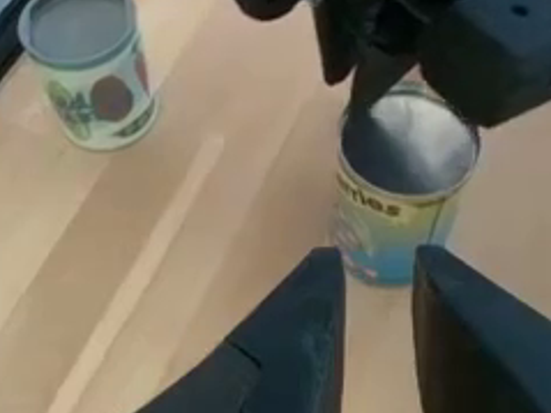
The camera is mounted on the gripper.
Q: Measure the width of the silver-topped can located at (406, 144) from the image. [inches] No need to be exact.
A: 2 in.
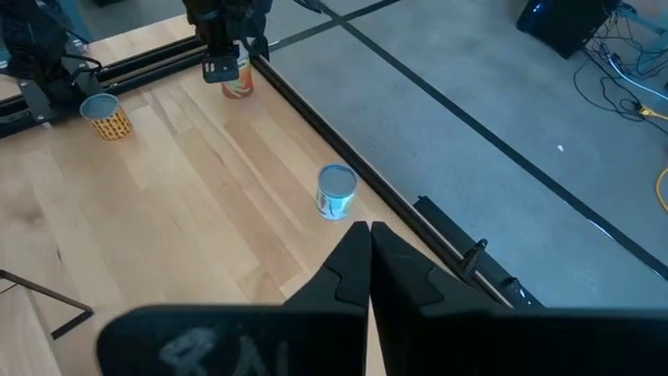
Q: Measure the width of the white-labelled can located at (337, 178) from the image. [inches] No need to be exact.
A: 2 in.
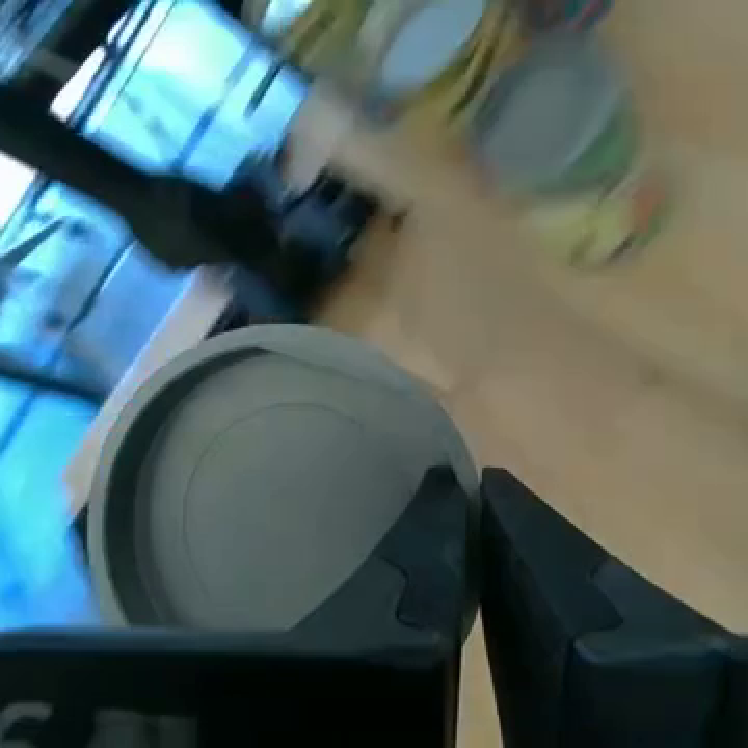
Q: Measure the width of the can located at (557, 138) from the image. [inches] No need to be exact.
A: 2 in.
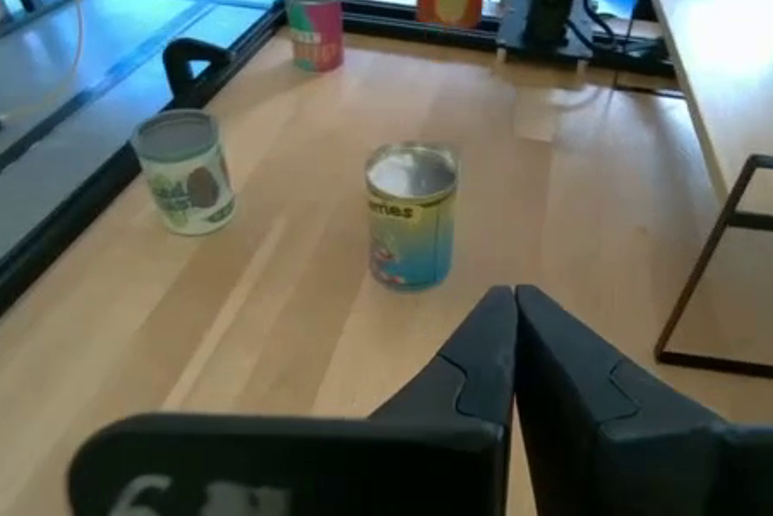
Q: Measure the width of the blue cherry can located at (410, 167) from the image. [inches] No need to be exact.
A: 2 in.
